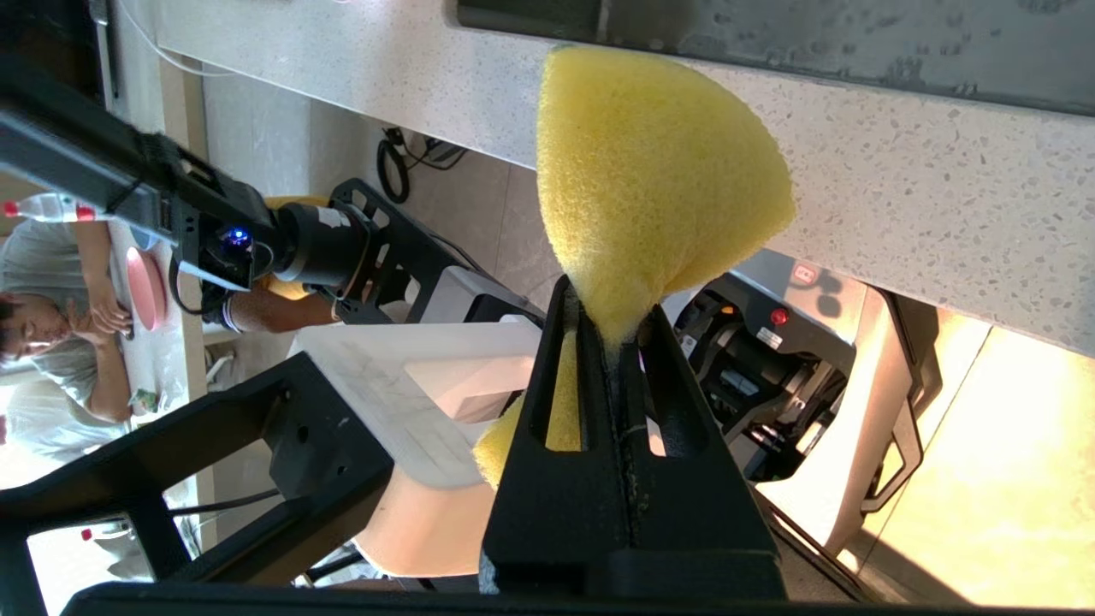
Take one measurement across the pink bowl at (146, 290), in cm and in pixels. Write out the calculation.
True size ~ 18.8 cm
Edge pixels: (140, 251), (153, 329)
Apparent size = sqrt((153 - 140)**2 + (329 - 251)**2) = 79 px
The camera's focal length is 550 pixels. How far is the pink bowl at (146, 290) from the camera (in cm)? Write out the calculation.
Depth = focal length * true size / apparent size = 550 * 18.8 / 79 = 130.9 cm
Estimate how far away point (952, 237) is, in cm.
28.1
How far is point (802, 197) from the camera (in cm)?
32.5
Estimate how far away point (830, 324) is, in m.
0.910
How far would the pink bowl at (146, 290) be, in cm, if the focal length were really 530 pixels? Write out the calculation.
Depth = focal length * true size / apparent size = 530 * 18.8 / 79 = 126.1 cm
